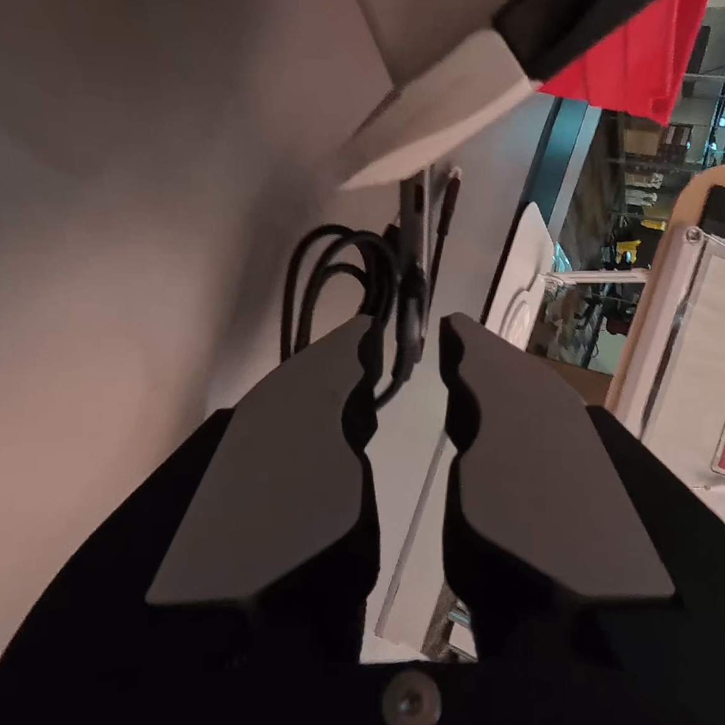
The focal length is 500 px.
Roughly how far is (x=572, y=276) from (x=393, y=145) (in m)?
0.433

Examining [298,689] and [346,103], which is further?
[346,103]

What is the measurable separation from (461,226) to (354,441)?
275 millimetres

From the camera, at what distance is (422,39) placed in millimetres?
99

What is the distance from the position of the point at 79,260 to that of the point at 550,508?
0.447 ft

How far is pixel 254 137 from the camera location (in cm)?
17.9

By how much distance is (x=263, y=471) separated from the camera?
0.085m

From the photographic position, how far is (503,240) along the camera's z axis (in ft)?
1.365

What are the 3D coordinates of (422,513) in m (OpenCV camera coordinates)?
(0.057, 0.136, 0.456)

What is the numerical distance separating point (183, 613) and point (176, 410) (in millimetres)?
132

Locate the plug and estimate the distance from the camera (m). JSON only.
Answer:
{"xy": [406, 336], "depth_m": 0.153}

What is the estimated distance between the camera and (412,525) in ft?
1.442

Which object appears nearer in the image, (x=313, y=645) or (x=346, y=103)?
(x=313, y=645)

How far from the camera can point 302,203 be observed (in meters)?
0.208

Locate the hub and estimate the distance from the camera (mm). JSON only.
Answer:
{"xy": [412, 206], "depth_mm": 137}

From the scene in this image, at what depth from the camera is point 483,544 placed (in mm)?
69

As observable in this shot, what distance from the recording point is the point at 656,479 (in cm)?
7.6

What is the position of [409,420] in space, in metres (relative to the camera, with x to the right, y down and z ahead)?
(0.036, 0.041, 0.364)
